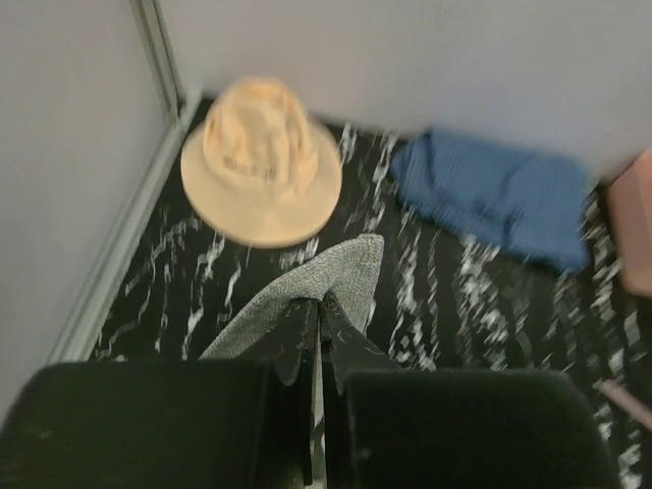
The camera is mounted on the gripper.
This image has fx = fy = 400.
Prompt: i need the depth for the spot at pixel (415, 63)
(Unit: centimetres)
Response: approx. 58.3 centimetres

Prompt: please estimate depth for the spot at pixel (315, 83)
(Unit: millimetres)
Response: approx. 645 millimetres

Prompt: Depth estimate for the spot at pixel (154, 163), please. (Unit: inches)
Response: approx. 25.1 inches

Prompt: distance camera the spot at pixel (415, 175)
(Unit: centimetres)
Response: approx. 64.4 centimetres

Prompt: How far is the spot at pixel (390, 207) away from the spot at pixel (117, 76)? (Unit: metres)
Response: approx. 0.436 metres

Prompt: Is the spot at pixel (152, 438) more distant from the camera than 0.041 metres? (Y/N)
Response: N

